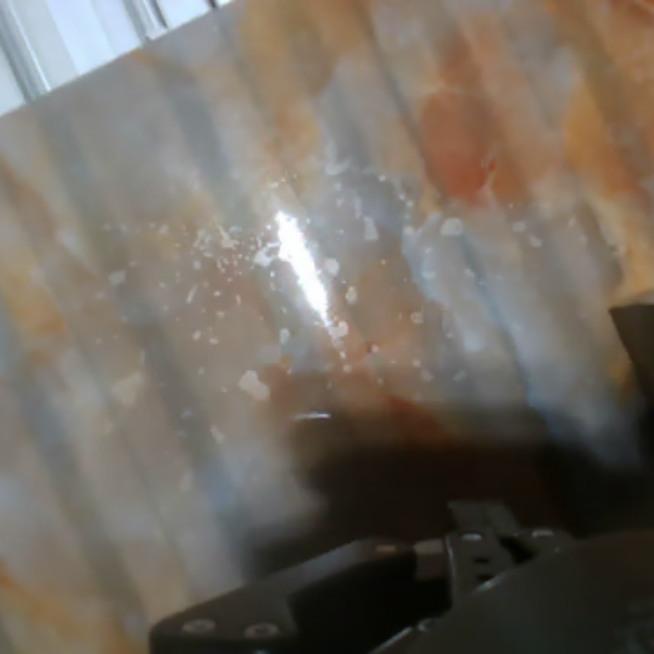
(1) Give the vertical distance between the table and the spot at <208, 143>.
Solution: 0.000 m
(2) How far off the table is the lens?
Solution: 0.287 m
